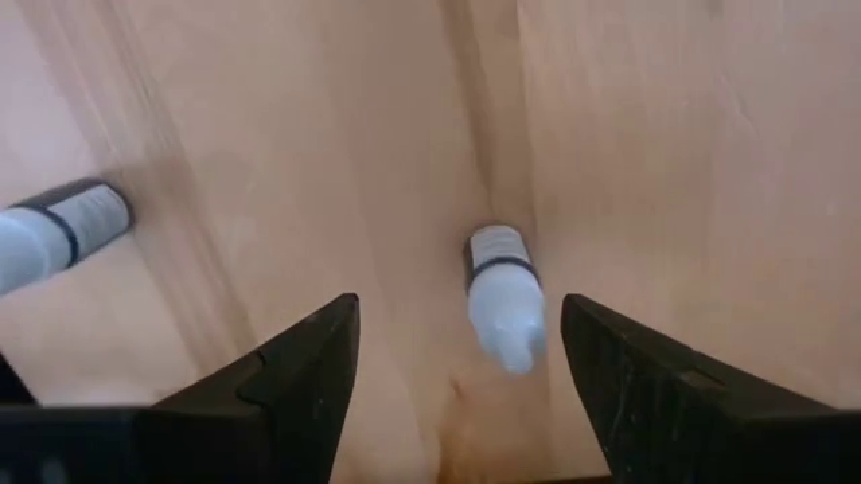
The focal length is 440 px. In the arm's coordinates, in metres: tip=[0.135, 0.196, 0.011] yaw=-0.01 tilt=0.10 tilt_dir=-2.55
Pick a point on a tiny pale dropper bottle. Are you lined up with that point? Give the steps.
Tiny pale dropper bottle: at (502, 292)
Spot straight below the gripper: (470, 317)
Error right in the image ≈ 0.007 m
Error up in the image ≈ 0.012 m
Image right, in the arm's axes = (cos(yaw), sin(yaw)) = (cos(-0.01), sin(-0.01)) = (1.000, -0.010)
Image up, in the arm's axes = (-sin(yaw), cos(yaw)) = (0.010, 1.000)
Move = error right × image right + error up × image up = 0.007 × (1.000, -0.010) + 0.012 × (0.010, 1.000) = (0.007, 0.012) m
Goal = tip + move = (0.135, 0.196) + (0.007, 0.012) = (0.142, 0.208) m
Length of the move = √(0.007² + 0.012²) = 0.014 m
Lined up (within 0.02 m)? 0.014 < 0.02, so yes
